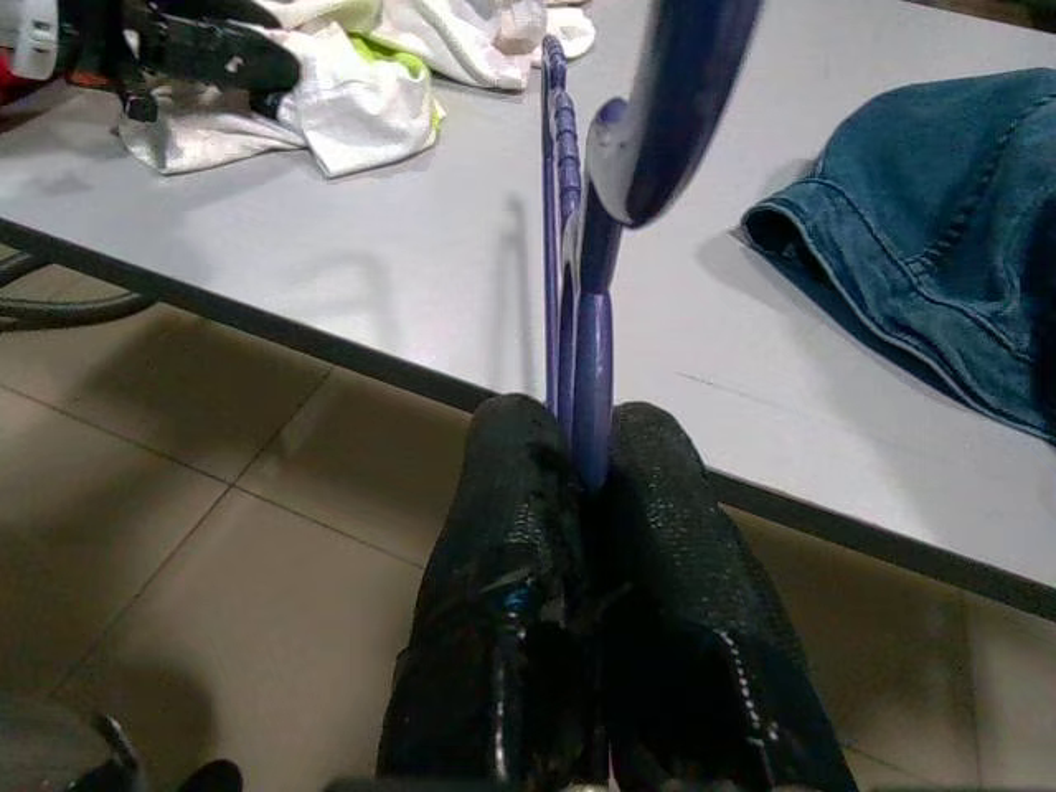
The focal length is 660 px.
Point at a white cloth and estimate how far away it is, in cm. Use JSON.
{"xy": [360, 111], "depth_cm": 32.2}
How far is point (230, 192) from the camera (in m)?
0.300
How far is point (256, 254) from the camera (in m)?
0.275
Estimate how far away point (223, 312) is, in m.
0.263
